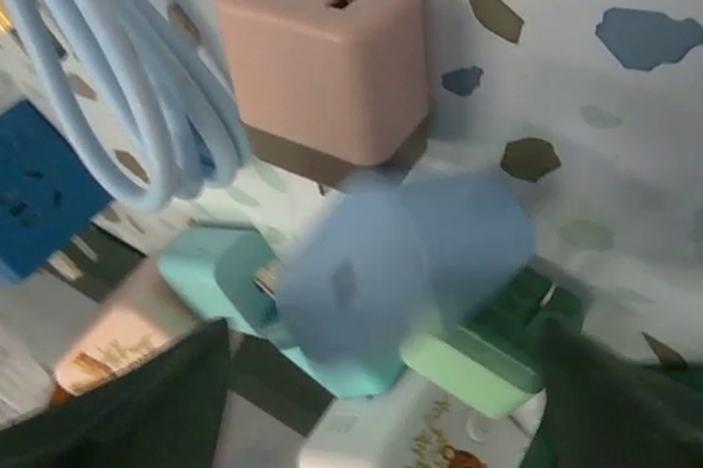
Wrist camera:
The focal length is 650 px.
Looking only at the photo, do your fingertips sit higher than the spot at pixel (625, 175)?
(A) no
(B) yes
A
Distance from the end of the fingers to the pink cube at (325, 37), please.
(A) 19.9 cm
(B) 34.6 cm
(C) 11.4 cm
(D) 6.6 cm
D
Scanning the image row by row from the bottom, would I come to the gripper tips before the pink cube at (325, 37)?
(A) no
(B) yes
B
